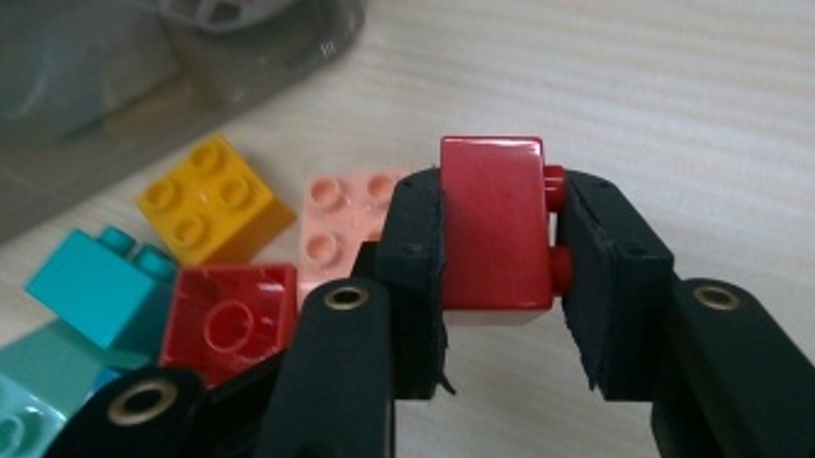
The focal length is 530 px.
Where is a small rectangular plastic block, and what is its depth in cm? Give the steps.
Position in the image: (215, 213)
Opposite edges: (175, 168), (252, 256)
Size in the image = √((252 − 175)² + (256 − 168)²) = 117 px
Real size ≈ 3.5 cm
Distance = focal length × real size / size in the image = 530 × 3.5 / 117 = 15.9 cm
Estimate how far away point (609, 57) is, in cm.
18.4
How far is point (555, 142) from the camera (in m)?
0.172
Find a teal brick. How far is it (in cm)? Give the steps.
Position in the image: (103, 281)
Opposite edges: (60, 247), (163, 324)
Size in the image = √((163 − 60)² + (324 − 247)²) = 129 px
Real size ≈ 3.4 cm
Distance = focal length × real size / size in the image = 530 × 3.4 / 129 = 14.0 cm
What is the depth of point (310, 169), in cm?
17.7
